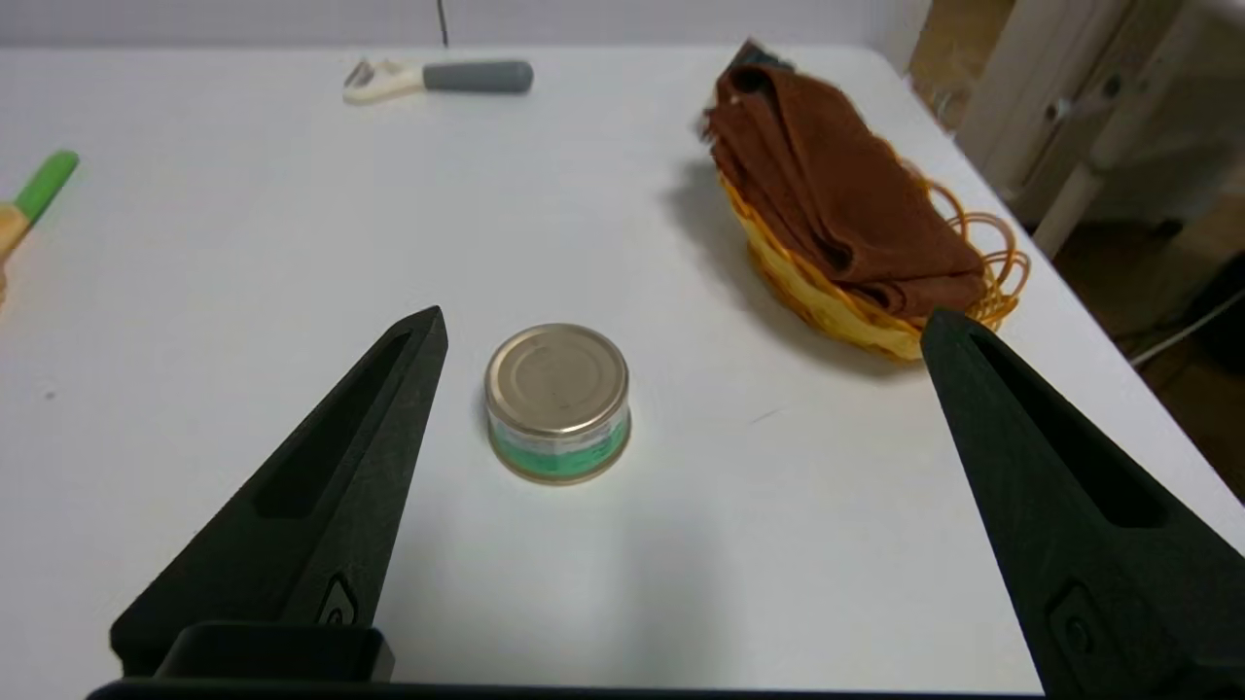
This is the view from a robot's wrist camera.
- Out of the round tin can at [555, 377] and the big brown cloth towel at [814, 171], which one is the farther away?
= big brown cloth towel
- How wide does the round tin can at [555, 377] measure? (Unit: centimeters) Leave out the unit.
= 5.7
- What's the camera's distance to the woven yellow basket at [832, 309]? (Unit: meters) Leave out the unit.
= 0.296
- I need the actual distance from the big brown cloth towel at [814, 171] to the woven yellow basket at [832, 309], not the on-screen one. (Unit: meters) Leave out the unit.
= 0.068
